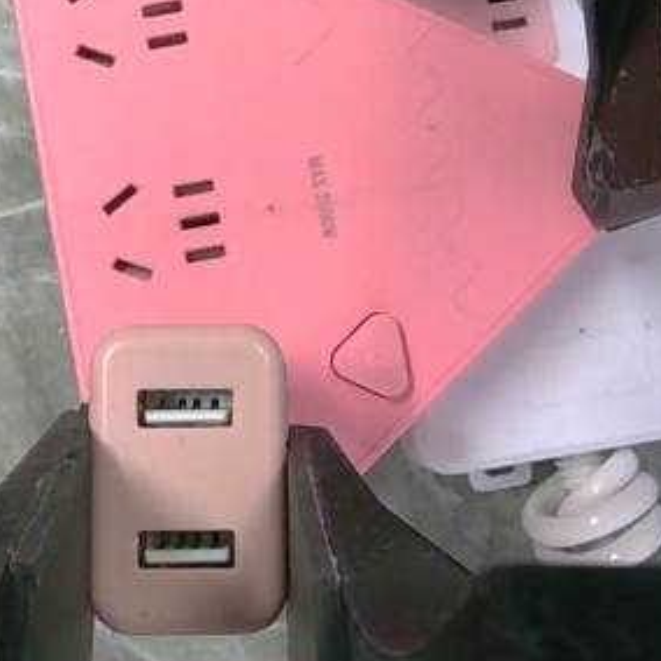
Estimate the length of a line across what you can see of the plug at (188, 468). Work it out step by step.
Real size ≈ 3.9 cm
Edges: (188, 327), (188, 634)
Apparent size = 634 − 327 = 307 px
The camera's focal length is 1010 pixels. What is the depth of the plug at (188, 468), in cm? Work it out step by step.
Distance = focal length × real size / apparent size = 1010 × 3.9 / 307 = 12.8 cm
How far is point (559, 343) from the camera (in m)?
0.222
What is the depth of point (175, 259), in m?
0.194
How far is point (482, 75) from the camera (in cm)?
19.3
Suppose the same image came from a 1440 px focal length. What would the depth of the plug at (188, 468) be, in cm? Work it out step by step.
Distance = focal length × real size / apparent size = 1440 × 3.9 / 307 = 18.3 cm
